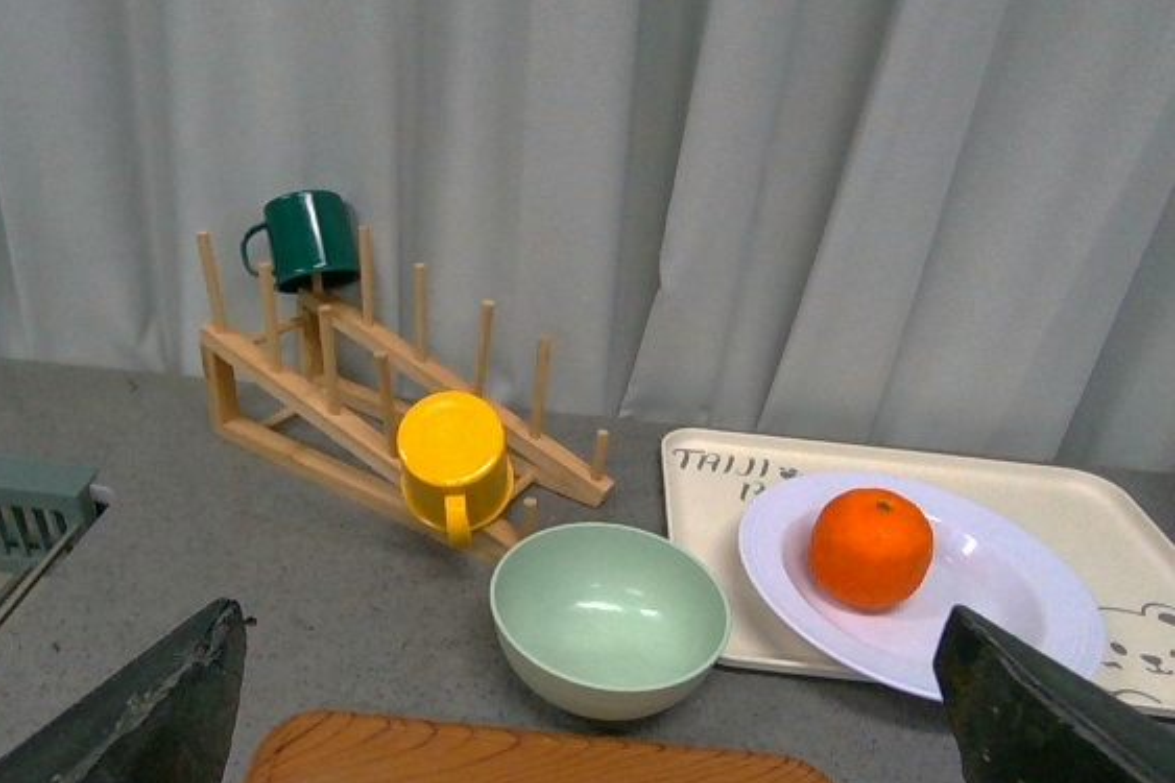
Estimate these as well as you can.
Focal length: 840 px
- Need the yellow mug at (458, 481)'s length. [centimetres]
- 9.4 cm
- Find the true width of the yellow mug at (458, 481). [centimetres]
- 6.7 cm
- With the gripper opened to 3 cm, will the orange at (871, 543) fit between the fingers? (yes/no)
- No
